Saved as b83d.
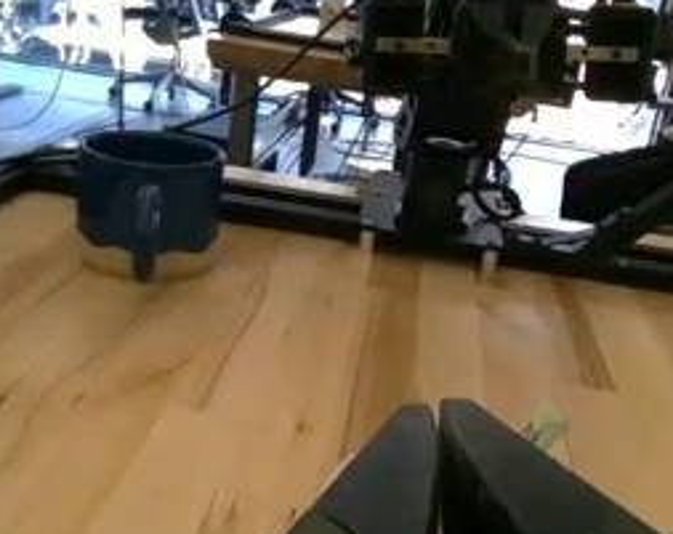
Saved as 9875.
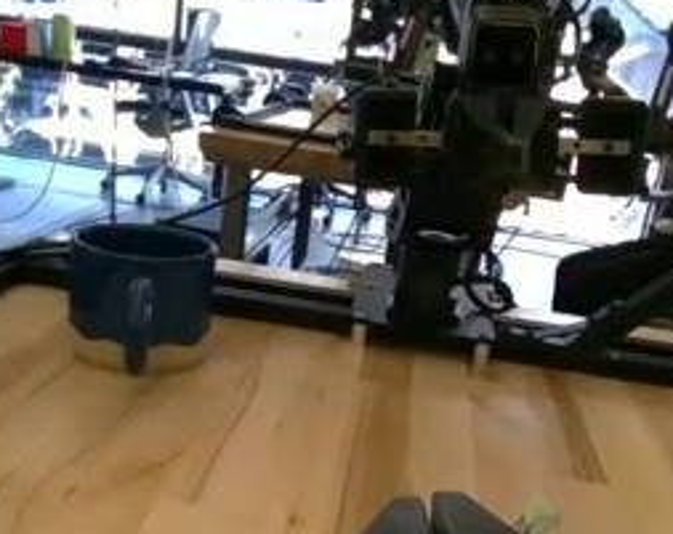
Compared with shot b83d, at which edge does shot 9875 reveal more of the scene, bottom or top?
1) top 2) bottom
1
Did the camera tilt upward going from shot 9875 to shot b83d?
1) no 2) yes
1
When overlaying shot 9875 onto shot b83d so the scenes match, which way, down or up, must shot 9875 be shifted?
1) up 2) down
1
